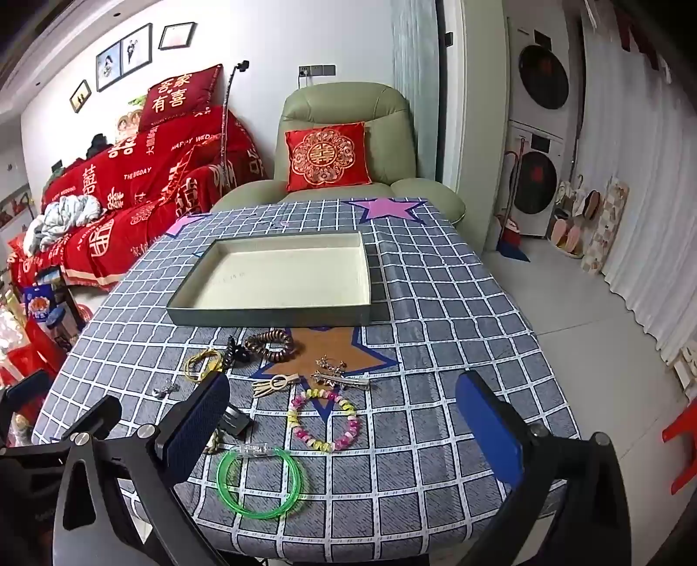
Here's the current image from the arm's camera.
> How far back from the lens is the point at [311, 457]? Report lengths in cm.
21.1 cm
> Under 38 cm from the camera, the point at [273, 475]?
yes
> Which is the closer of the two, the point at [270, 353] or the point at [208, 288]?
the point at [270, 353]
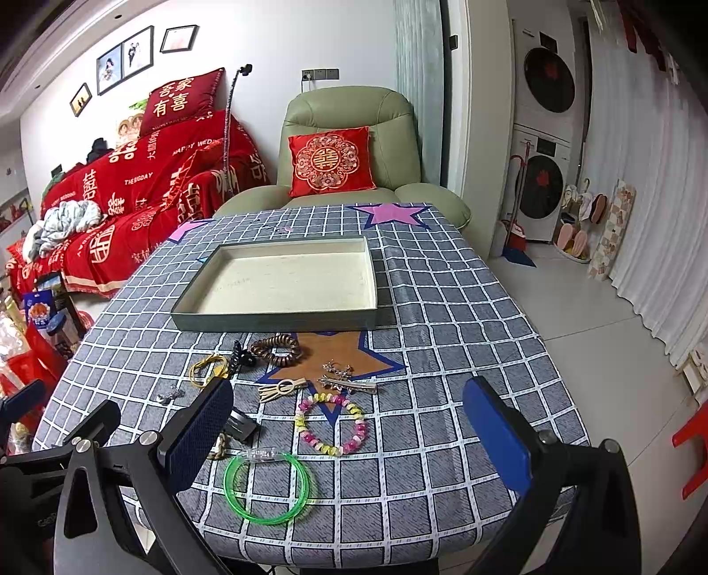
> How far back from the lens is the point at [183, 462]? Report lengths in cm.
6.1 cm
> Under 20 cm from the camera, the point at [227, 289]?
no
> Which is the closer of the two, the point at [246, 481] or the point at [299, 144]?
the point at [246, 481]
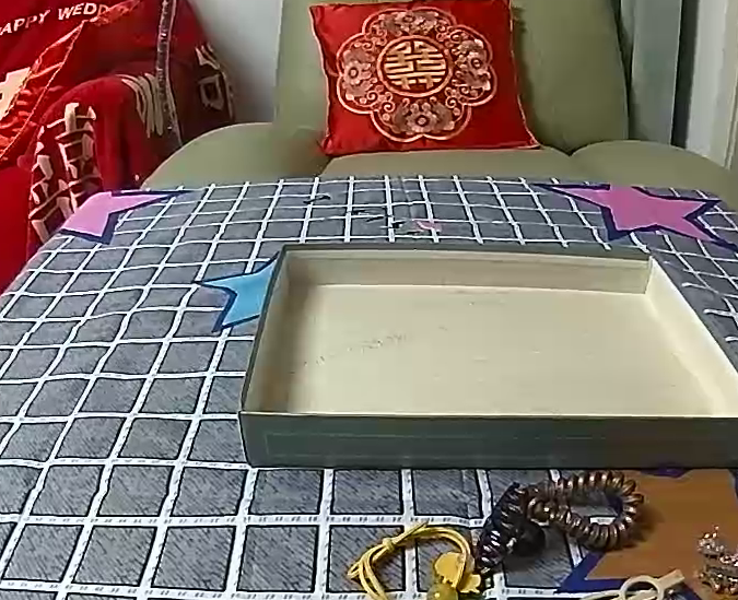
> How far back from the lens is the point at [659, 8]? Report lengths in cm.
136.7 cm
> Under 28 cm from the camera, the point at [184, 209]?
no
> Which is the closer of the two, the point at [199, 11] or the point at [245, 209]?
the point at [245, 209]
